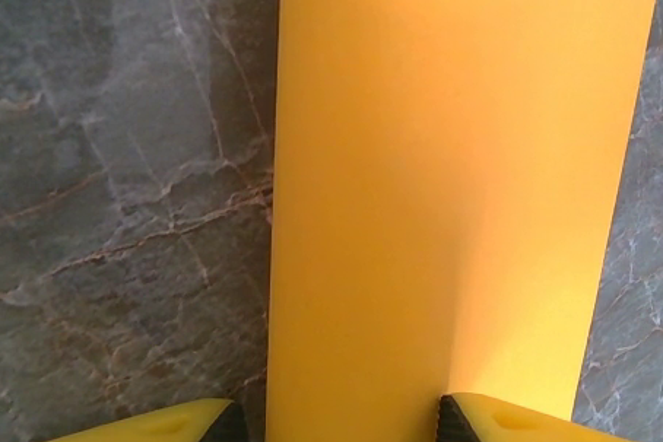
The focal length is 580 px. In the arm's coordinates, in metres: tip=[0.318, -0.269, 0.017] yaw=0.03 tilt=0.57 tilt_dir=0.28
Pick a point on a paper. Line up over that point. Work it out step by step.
Paper: pixel (454, 146)
Where the gripper would land: (336, 418)
Gap right in the picture ≈ 0.017 m
Gap up in the picture ≈ 0.044 m
Picture right, in the arm's axes = (cos(yaw), sin(yaw)) = (cos(0.03), sin(0.03)) = (1.000, 0.030)
Picture up, in the arm's axes = (-sin(yaw), cos(yaw)) = (-0.030, 1.000)
Move = gap right · picture right + gap up · picture up = 0.017 · (1.000, 0.030) + 0.044 · (-0.030, 1.000) = (0.016, 0.045) m
Goal = tip + move = (0.318, -0.269) + (0.016, 0.045) = (0.334, -0.224) m
Length of the move = √(0.016² + 0.045²) = 0.048 m
Lined up before moving (within 0.02 m)? 0.048 ≥ 0.02, so no
